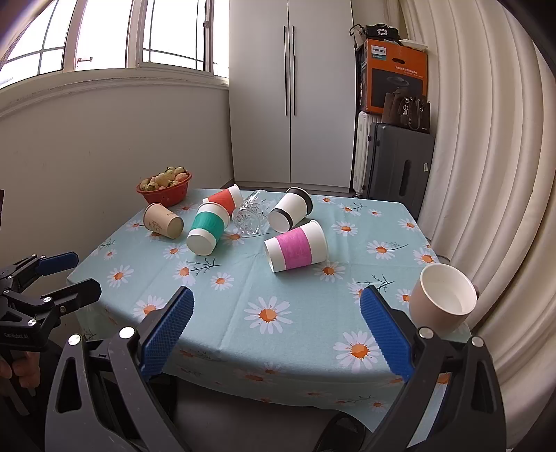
which is deeper the spot at pixel (392,234) or the spot at pixel (254,180) The spot at pixel (254,180), I'd say.
Any idea how far the spot at pixel (307,65) is from the spot at pixel (392,234)? No need to be exact. Best guess: 1.5 meters.
How much farther off is the spot at pixel (288,176) than the spot at pixel (452,294)? No need to be exact. The spot at pixel (288,176) is 1.5 meters farther back.
the depth at the spot at pixel (276,90)? No need to be exact. The camera is 1.4 meters from the spot at pixel (276,90).
At what distance from the camera does the spot at pixel (307,65) appear? No need to be exact. Depth: 1.2 meters.
Depth of the spot at pixel (307,101) from the viewer? No need to be exact. 1.4 meters or so.
How much is the distance from the spot at pixel (307,101) to the spot at pixel (288,176)? No need to be exact. The distance is about 0.7 meters.
